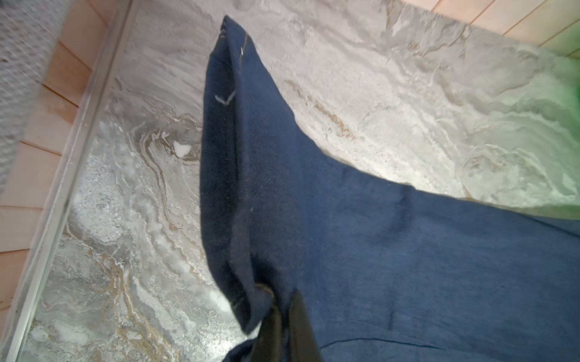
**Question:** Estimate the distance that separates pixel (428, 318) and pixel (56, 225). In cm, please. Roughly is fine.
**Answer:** 50 centimeters.

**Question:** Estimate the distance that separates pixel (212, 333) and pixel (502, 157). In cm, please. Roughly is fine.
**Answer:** 47 centimeters.

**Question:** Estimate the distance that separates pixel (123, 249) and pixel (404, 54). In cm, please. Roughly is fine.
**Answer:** 46 centimeters.

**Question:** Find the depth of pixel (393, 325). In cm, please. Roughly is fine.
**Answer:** 25 centimeters.

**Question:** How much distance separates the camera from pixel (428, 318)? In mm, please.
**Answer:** 257 millimeters.

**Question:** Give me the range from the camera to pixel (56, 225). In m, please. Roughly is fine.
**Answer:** 0.27 meters.

